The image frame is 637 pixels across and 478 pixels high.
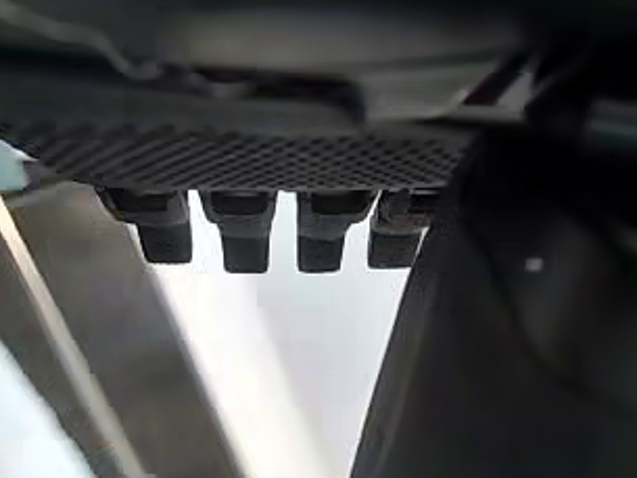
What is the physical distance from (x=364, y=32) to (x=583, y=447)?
1.37 inches

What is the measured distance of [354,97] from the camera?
0.055 metres

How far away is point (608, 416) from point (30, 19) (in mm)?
51

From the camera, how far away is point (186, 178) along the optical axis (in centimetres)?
8.9

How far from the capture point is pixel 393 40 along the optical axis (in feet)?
0.160

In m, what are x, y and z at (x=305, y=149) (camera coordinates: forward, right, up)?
(0.073, -0.001, 0.010)

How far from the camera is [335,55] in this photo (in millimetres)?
50

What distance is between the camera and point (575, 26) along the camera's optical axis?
0.158 ft

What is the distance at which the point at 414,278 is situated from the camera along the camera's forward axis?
0.213ft

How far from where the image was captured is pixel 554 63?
51 millimetres

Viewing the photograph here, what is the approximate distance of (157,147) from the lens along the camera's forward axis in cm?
7.5

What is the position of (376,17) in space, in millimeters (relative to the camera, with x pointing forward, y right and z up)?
(47, 4, 15)

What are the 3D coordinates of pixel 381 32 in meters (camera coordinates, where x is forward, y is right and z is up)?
(0.048, 0.004, 0.015)

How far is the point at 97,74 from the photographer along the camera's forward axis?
5.3 centimetres

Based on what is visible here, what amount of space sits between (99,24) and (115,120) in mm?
14

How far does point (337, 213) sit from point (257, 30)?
67 mm
